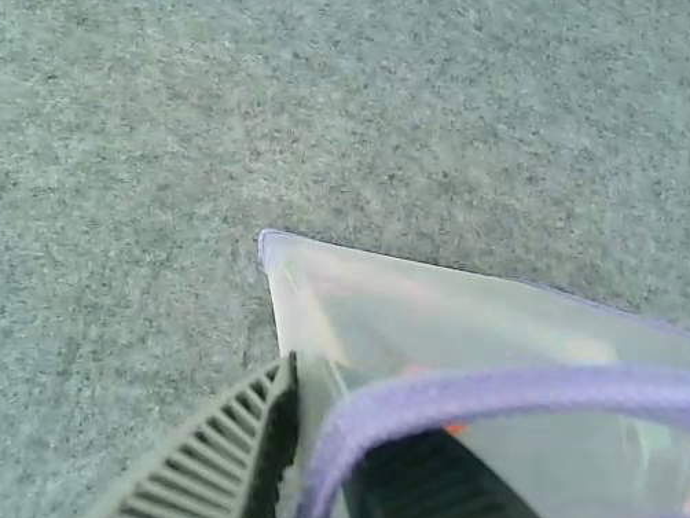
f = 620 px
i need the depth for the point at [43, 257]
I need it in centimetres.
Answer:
27.4 centimetres.
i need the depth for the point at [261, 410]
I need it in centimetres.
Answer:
11.7 centimetres.
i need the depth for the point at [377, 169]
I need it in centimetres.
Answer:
32.7 centimetres.
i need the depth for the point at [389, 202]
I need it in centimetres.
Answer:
32.1 centimetres.
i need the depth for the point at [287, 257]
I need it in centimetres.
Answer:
29.1 centimetres.
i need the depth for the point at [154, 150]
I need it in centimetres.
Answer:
30.4 centimetres.
